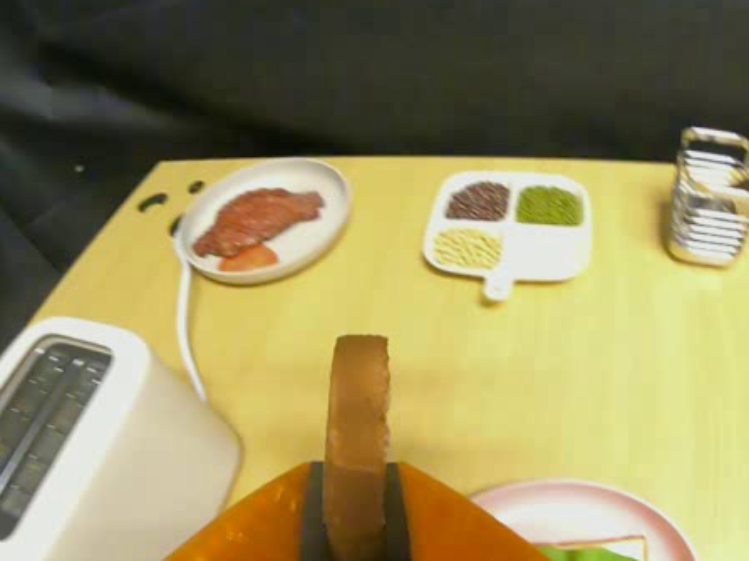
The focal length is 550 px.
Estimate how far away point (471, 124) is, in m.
0.658
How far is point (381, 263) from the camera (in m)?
0.536
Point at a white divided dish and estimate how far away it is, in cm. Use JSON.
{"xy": [543, 247], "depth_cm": 48.8}
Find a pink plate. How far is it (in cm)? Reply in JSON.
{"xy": [558, 509], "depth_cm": 30.6}
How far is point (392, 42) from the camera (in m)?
0.595
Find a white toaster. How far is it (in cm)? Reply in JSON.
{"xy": [74, 481], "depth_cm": 22.4}
